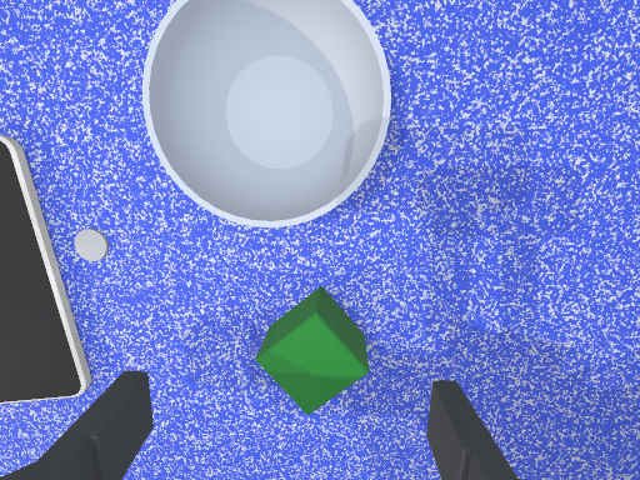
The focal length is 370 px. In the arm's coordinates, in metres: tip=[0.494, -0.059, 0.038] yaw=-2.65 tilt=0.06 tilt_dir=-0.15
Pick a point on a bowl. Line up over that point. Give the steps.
Bowl: pixel (266, 105)
Going straight down, the gripper lands at: (304, 338)
Gap right in the picture ≈ -0.025 m
Gap up in the picture ≈ 0.108 m
Picture right, in the arm's axes = (cos(yaw), sin(yaw)) = (cos(-2.65), sin(-2.65)) = (-0.882, -0.472)
Picture up, in the arm's axes = (-sin(yaw), cos(yaw)) = (0.472, -0.882)
Move = gap right × picture right + gap up × picture up = -0.025 × (-0.882, -0.472) + 0.108 × (0.472, -0.882) = (0.073, -0.083) m
Goal = tip + move = (0.494, -0.059) + (0.073, -0.083) = (0.567, -0.142) m
Length of the move = √(0.073² + (-0.083)²) = 0.111 m
Lined up to begin with (within 0.02 m)? 0.111 ≥ 0.02, so no
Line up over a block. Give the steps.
Block: pixel (314, 351)
Going straight down, the gripper lands at: (304, 338)
Gap right in the picture ≈ 0.005 m
Gap up in the picture ≈ -0.007 m
Picture right, in the arm's axes = (cos(yaw), sin(yaw)) = (cos(-2.65), sin(-2.65)) = (-0.882, -0.472)
Picture up, in the arm's axes = (-sin(yaw), cos(yaw)) = (0.472, -0.882)
Move = gap right × picture right + gap up × picture up = 0.005 × (-0.882, -0.472) + (-0.007) × (0.472, -0.882) = (-0.008, 0.004) m
Goal = tip + move = (0.494, -0.059) + (-0.008, 0.004) = (0.486, -0.055) m
Length of the move = √((-0.008)² + 0.004²) = 0.009 m
Lined up to begin with (within 0.02 m)? 0.009 < 0.02, so yes
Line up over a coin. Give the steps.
Coin: pixel (91, 244)
Going straight down, the gripper lands at: (304, 338)
Gap right in the picture ≈ -0.126 m
Gap up in the picture ≈ 0.031 m
Picture right, in the arm's axes = (cos(yaw), sin(yaw)) = (cos(-2.65), sin(-2.65)) = (-0.882, -0.472)
Picture up, in the arm's axes = (-sin(yaw), cos(yaw)) = (0.472, -0.882)
Move = gap right × picture right + gap up × picture up = -0.126 × (-0.882, -0.472) + 0.031 × (0.472, -0.882) = (0.126, 0.032) m
Goal = tip + move = (0.494, -0.059) + (0.126, 0.032) = (0.620, -0.027) m
Length of the move = √(0.126² + 0.032²) = 0.130 m
Lined up to begin with (within 0.02 m)? 0.130 ≥ 0.02, so no
